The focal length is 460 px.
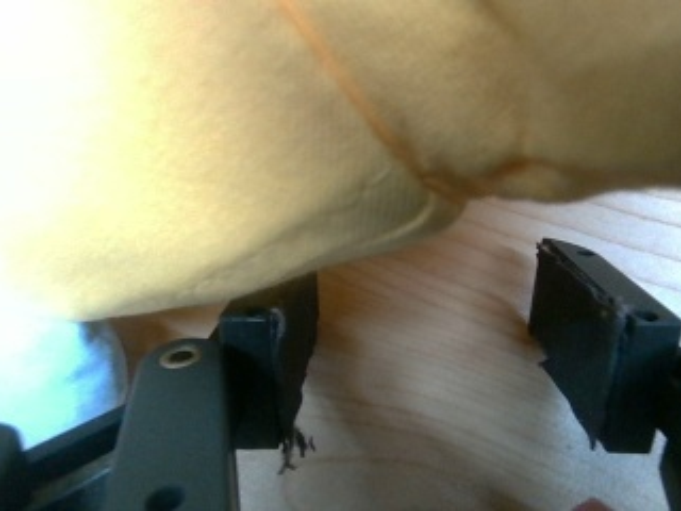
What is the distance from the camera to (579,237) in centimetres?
11.9

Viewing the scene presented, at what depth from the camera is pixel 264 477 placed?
10.2cm

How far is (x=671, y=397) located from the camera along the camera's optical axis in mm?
64

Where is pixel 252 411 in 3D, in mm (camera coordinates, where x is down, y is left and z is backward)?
(25, 14, -75)

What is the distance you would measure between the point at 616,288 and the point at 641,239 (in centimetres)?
5.7

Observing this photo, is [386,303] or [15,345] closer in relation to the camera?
[15,345]

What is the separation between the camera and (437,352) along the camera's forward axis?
0.110 metres

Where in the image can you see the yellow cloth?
(377, 118)

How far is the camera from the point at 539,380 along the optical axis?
10.5 centimetres

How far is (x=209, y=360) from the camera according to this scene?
0.224ft

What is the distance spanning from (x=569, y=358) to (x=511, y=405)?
0.029m

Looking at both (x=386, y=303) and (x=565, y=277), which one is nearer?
(x=565, y=277)

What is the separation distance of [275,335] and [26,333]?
4.3 cm

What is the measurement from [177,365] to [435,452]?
6.2 cm

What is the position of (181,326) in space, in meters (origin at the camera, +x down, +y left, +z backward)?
(0.015, 0.033, -0.100)

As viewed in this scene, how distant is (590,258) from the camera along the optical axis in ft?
0.270

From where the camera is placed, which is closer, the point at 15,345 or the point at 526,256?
the point at 15,345

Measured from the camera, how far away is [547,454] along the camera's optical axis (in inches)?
3.84
